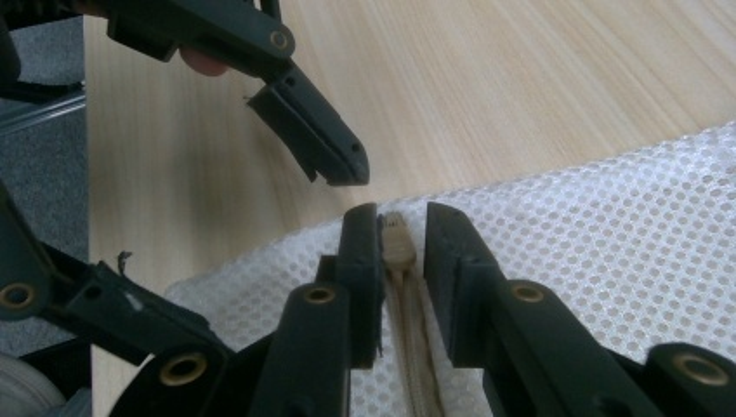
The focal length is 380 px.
foreground pick, the spot at (275,139) vs the spot at (330,228): the spot at (330,228)
depth of the spot at (630,315): 11.4 cm
the spot at (212,124) camera range: 15.9 cm
d(the spot at (630,315), the spot at (21,251)): 15.5 cm
3D dist the spot at (330,228) to the spot at (722,125): 14.1 cm
Euclidean distance the spot at (672,308) to the spot at (212,124): 17.7 cm
estimated depth of the spot at (672,308): 11.4 cm
